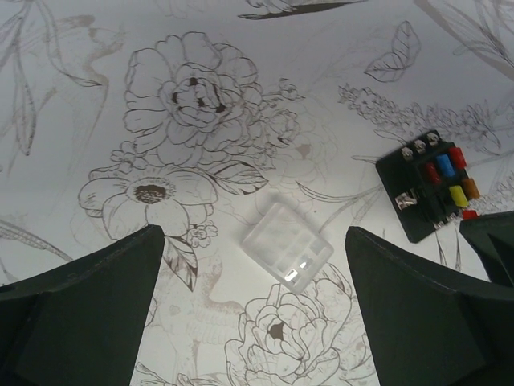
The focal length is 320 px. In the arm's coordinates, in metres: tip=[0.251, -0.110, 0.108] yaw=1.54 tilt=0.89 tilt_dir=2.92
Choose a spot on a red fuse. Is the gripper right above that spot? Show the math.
Red fuse: at (455, 153)
Spot straight below the gripper: (220, 215)
Error right in the image: about 0.199 m
Error up in the image: about 0.051 m
Image right, in the arm's axes = (cos(yaw), sin(yaw)) = (cos(1.54), sin(1.54)) = (0.031, 1.000)
Image up, in the arm's axes = (-sin(yaw), cos(yaw)) = (-1.000, 0.031)
Move = error right * image right + error up * image up = 0.199 * (0.031, 1.000) + 0.051 * (-1.000, 0.031) = (-0.045, 0.201) m
Target = tip + move = (0.251, -0.110) + (-0.045, 0.201) = (0.206, 0.091) m
Length of the move = sqrt((-0.045)^2 + 0.201^2) = 0.206 m
Lined up (within 0.02 m)? 0.206 >= 0.02, so no
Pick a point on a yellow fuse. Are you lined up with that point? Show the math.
Yellow fuse: at (461, 201)
Spot straight below the gripper: (220, 215)
Error right in the image: about 0.204 m
Error up in the image: about 0.010 m
Image right, in the arm's axes = (cos(yaw), sin(yaw)) = (cos(1.54), sin(1.54)) = (0.031, 1.000)
Image up, in the arm's axes = (-sin(yaw), cos(yaw)) = (-1.000, 0.031)
Move = error right * image right + error up * image up = 0.204 * (0.031, 1.000) + 0.010 * (-1.000, 0.031) = (-0.004, 0.204) m
Target = tip + move = (0.251, -0.110) + (-0.004, 0.204) = (0.247, 0.094) m
Length of the move = sqrt((-0.004)^2 + 0.204^2) = 0.204 m
Lined up (within 0.02 m)? 0.204 >= 0.02, so no
